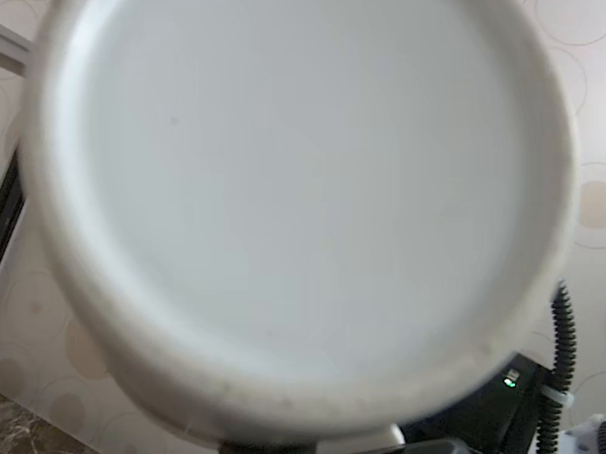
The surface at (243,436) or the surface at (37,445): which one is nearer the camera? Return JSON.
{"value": "surface at (243,436)"}
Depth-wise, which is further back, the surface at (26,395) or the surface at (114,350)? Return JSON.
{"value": "surface at (26,395)"}
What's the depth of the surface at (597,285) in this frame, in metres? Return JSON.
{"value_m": 0.700}
